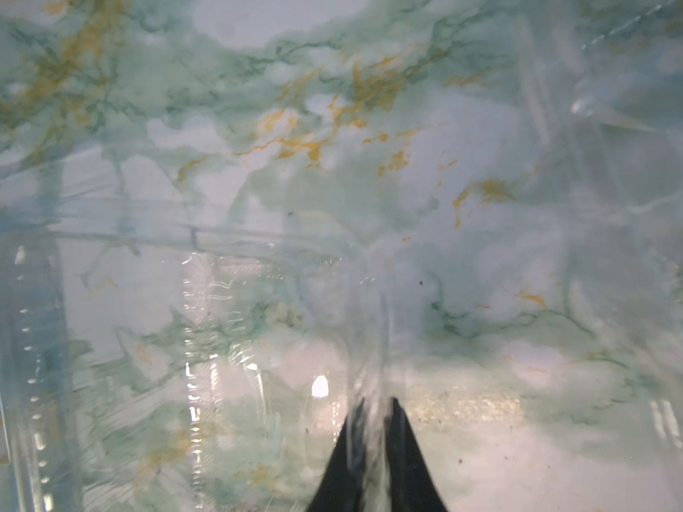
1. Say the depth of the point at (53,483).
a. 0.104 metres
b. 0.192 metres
b
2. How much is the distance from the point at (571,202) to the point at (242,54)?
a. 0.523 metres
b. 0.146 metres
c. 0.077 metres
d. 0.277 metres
b
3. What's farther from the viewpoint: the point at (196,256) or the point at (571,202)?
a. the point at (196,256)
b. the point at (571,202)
a
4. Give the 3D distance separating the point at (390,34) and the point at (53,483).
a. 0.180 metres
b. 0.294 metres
b
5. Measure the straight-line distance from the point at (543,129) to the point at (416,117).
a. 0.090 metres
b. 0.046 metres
b
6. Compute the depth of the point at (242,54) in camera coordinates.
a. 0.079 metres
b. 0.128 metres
b
